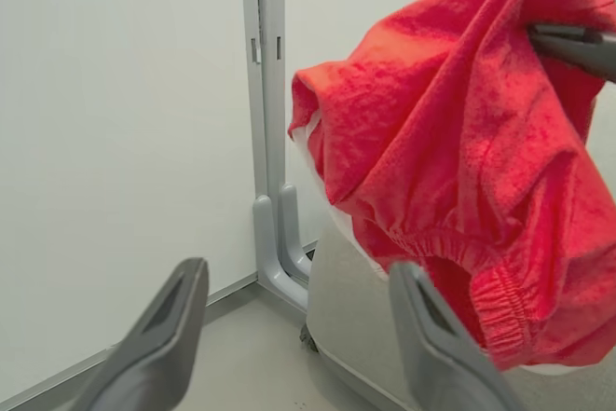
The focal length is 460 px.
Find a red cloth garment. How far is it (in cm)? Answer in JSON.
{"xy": [444, 144], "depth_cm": 19.0}
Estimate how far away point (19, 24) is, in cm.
48.3
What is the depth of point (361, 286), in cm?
55.9
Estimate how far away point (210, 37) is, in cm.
64.8
